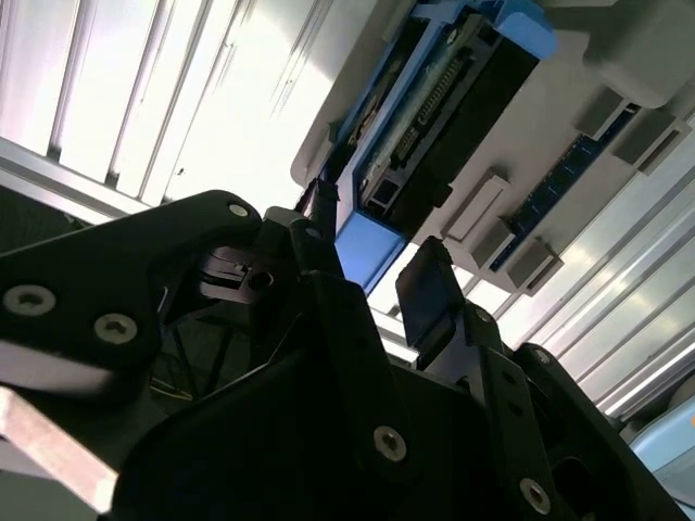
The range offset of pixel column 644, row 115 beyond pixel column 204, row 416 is 21.0 centimeters.
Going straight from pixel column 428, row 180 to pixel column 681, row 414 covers 39.7 centimeters.
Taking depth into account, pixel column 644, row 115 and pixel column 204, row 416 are 32.0 centimeters apart.
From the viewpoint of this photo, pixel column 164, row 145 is 29.4 centimeters away.
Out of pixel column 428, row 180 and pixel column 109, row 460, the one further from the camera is pixel column 428, row 180.
